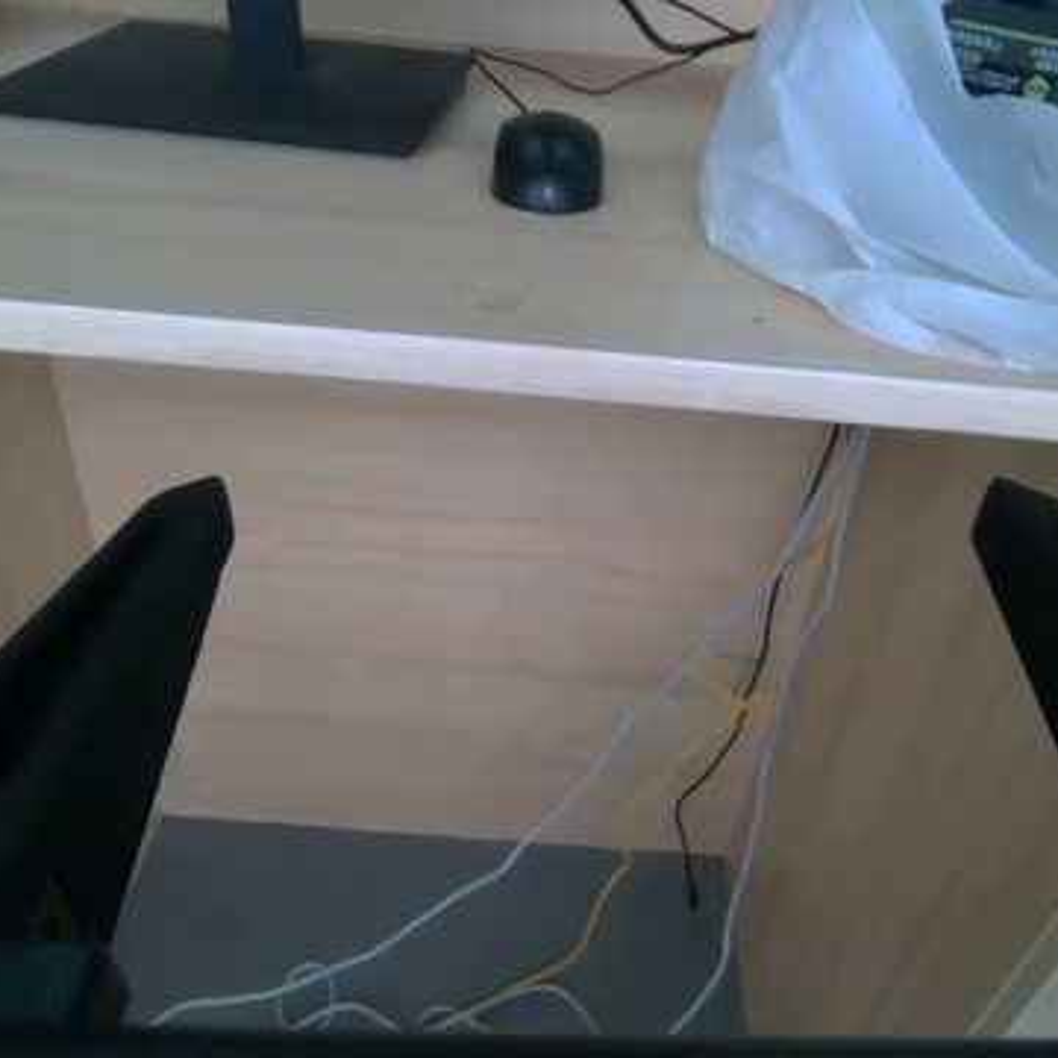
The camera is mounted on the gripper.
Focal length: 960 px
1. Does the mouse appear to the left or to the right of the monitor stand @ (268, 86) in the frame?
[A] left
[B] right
B
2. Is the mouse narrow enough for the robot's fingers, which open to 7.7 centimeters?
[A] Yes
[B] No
A
